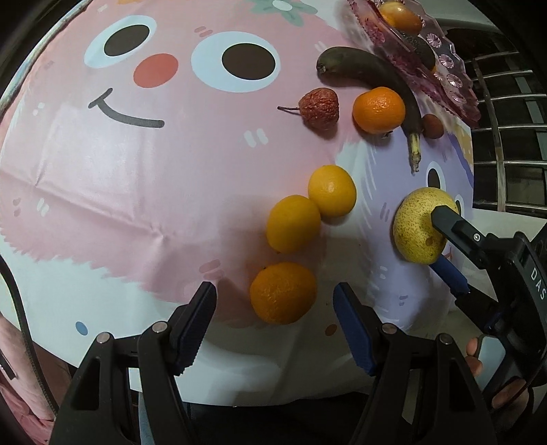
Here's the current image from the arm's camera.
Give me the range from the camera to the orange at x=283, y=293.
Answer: Approximately 0.110 m.
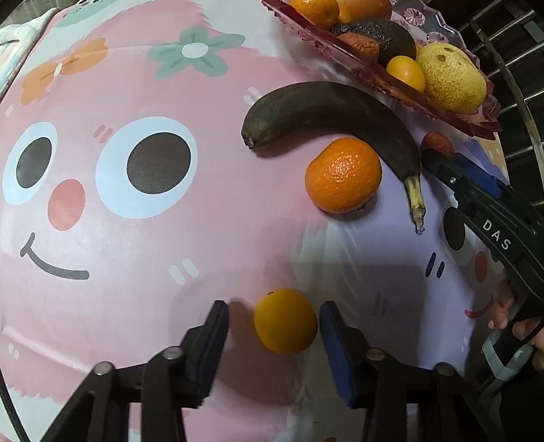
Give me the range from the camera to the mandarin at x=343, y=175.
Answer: Approximately 0.115 m.
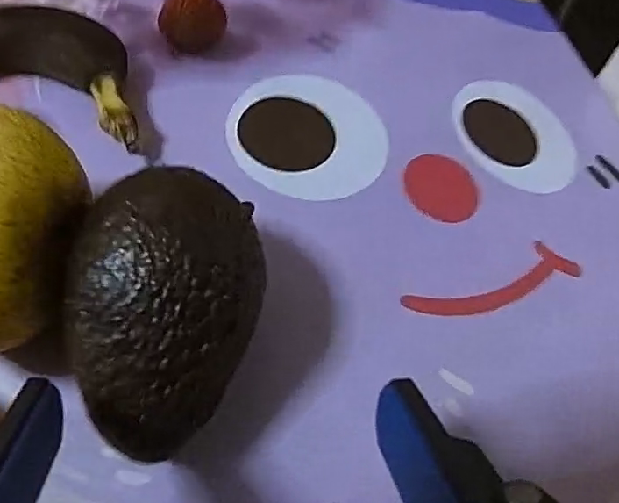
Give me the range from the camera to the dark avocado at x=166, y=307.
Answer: Approximately 0.124 m.
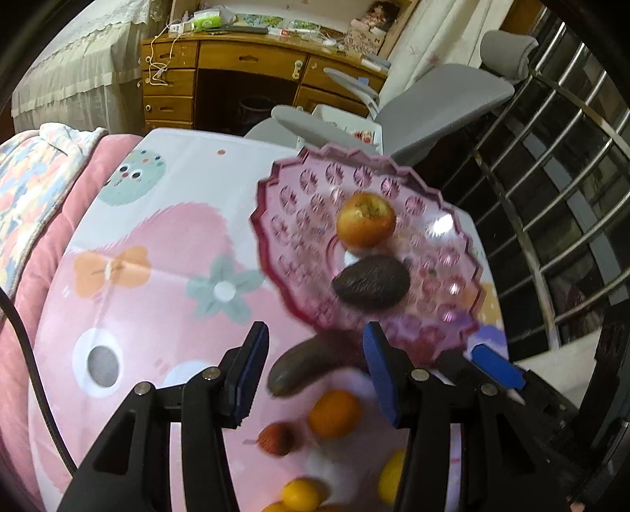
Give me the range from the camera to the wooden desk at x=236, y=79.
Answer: Approximately 1.061 m.
